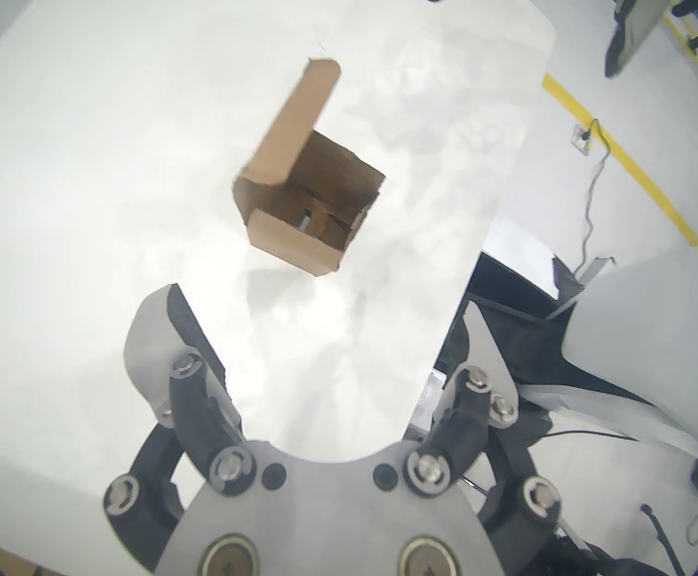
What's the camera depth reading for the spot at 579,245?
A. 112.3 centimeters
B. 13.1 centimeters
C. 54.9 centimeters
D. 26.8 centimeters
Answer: A.
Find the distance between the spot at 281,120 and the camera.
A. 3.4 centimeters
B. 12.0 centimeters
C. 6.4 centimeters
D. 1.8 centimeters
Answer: B.
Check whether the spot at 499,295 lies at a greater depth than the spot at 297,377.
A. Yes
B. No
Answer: A.
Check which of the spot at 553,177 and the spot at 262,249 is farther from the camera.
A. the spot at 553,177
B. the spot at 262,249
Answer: A.
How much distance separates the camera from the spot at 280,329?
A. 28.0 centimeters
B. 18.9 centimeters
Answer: A.
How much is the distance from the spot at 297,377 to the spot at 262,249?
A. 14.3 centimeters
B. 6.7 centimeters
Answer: A.
